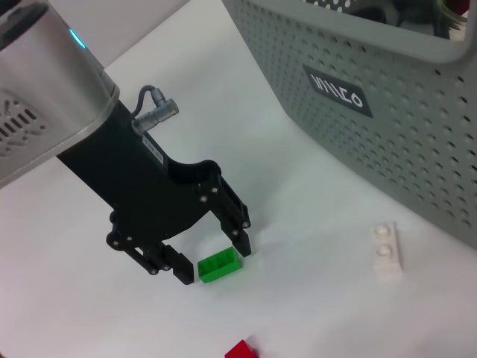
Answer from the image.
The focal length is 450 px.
Prompt: Pick the farther one: the small white two-stud plate or the grey-green storage bin.
Response: The small white two-stud plate

Prompt: What's the real length of the small green block, longest dimension?
Response: 3.6 centimetres

Prompt: Looking at the picture, what's the actual width of the small green block?
Response: 1.8 centimetres

